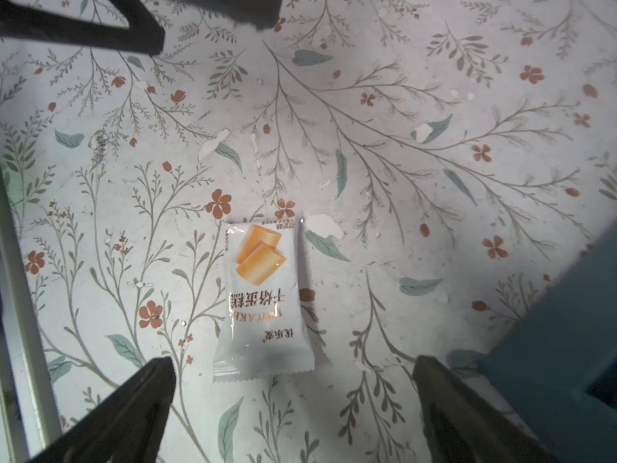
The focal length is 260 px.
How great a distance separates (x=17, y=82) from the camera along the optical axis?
0.693 feet

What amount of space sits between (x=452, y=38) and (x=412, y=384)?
246 mm

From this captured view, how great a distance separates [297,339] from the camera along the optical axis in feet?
0.466

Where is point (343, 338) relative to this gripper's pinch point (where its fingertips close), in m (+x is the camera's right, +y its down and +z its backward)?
(0.025, 0.009, -0.058)

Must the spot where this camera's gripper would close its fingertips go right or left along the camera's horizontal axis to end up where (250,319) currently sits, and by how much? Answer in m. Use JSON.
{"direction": "left", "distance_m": 0.028}

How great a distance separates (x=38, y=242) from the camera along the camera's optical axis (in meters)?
0.170

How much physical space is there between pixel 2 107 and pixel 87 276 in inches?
6.94

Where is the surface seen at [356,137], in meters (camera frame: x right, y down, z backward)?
(0.035, -0.064, -0.192)

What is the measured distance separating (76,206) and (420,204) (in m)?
0.243

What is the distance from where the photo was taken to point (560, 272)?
0.547 feet

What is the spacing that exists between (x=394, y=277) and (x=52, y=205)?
245 millimetres

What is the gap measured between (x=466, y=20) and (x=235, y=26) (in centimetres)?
20.0

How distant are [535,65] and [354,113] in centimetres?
14.8

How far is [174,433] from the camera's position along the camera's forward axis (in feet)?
0.459

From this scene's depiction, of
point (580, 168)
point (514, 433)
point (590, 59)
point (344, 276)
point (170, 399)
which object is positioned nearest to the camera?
point (514, 433)

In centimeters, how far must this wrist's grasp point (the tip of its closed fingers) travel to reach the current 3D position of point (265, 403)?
6.6

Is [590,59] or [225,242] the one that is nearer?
[225,242]

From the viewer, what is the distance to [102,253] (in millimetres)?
168

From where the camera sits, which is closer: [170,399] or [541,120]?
[170,399]

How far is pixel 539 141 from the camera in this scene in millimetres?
192

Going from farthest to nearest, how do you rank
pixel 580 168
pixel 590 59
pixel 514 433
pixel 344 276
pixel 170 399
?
pixel 590 59, pixel 580 168, pixel 344 276, pixel 170 399, pixel 514 433

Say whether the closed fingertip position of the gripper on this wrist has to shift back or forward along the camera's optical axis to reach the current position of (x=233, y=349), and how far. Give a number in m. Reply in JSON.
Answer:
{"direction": "forward", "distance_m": 0.046}

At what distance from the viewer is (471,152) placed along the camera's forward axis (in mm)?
189

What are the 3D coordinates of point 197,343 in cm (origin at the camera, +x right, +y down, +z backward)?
(-6.7, 6.3, -15.3)

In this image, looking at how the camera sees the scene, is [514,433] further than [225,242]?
No

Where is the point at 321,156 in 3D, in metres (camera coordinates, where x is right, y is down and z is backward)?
(0.008, -0.051, -0.187)

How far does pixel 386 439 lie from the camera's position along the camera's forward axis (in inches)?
5.53
